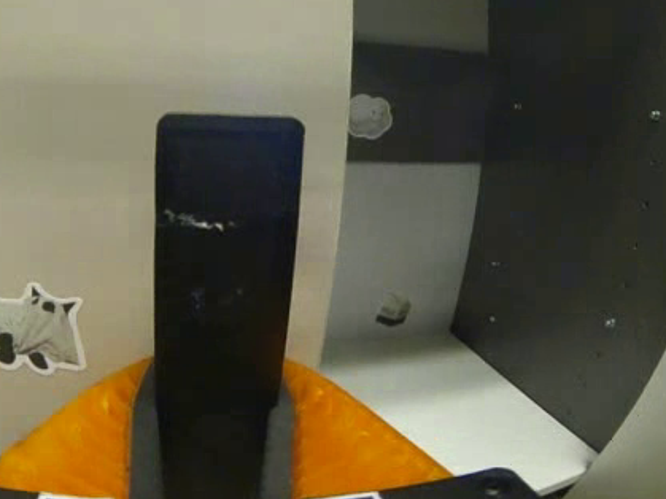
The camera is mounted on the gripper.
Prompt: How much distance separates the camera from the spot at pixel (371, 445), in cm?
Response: Estimated at 10.8 cm.

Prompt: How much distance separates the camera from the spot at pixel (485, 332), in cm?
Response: Estimated at 50.8 cm.

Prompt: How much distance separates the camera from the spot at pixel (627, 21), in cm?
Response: Estimated at 27.6 cm.

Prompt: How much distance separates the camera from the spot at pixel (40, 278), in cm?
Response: Estimated at 13.2 cm.

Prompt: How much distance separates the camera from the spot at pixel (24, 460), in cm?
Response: Estimated at 8.6 cm.

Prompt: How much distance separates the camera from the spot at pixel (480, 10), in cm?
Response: Estimated at 44.0 cm.

